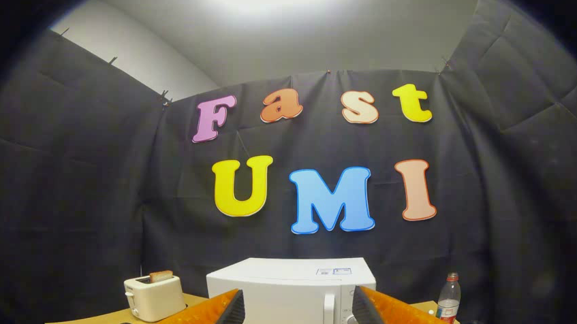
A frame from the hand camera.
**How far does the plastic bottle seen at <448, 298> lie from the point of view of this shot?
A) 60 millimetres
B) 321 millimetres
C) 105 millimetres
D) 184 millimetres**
B

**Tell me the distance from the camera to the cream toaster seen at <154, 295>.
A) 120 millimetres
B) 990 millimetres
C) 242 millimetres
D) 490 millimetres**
D

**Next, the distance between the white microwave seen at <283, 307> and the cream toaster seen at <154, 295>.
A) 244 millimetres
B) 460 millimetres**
B

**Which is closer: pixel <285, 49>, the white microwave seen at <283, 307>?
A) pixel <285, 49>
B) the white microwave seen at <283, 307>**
B

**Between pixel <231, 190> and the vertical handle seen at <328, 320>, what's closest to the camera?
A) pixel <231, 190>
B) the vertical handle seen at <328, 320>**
B

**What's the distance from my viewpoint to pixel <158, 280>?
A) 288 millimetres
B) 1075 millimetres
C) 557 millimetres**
C

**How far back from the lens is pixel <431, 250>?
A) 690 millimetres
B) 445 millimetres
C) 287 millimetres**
A

